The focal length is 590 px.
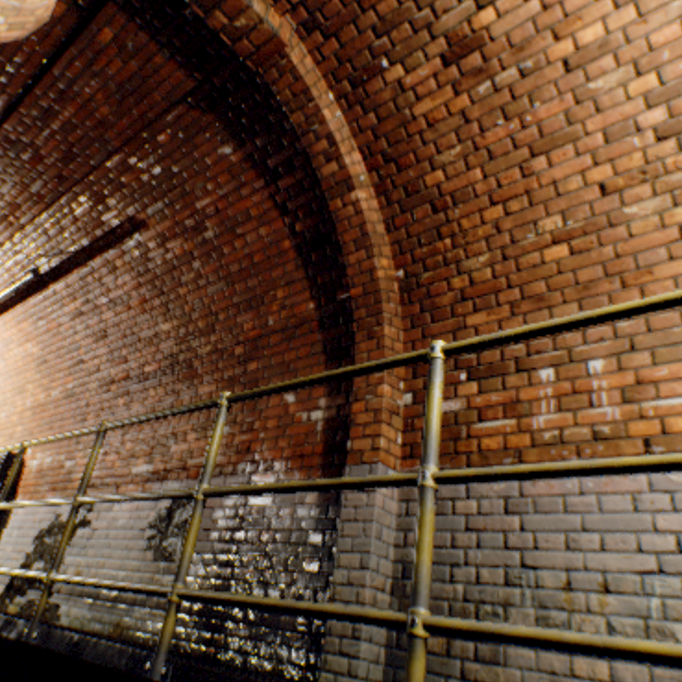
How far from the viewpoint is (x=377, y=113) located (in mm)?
4206

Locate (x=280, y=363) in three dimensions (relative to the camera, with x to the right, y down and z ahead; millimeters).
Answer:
(-553, 194, 5044)

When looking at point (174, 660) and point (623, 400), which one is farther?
point (623, 400)

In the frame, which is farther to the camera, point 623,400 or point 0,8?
point 0,8

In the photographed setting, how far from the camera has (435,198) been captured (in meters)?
4.19

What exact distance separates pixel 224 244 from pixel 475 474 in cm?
393

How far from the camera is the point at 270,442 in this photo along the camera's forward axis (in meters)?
4.79

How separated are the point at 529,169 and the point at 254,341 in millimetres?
2650

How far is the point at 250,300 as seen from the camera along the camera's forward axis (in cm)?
532

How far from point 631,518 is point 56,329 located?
676 cm

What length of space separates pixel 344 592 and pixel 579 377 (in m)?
1.80

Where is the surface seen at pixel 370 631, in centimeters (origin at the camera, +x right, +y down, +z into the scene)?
(14, 163, 334)

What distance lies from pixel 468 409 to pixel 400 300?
100cm

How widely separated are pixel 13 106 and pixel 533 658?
5.56 m

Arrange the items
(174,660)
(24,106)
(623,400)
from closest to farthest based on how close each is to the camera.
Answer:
1. (174,660)
2. (623,400)
3. (24,106)

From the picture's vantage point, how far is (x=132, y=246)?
5.98 meters

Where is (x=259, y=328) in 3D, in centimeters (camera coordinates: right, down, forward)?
(-76, -11, 525)

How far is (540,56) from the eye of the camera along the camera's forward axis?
3.63 m

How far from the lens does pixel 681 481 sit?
2.95 metres

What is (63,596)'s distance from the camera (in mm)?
5661

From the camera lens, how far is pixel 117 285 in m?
6.37

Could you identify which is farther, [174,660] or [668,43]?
[668,43]

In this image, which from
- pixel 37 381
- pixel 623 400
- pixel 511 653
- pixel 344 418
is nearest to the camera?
pixel 511 653
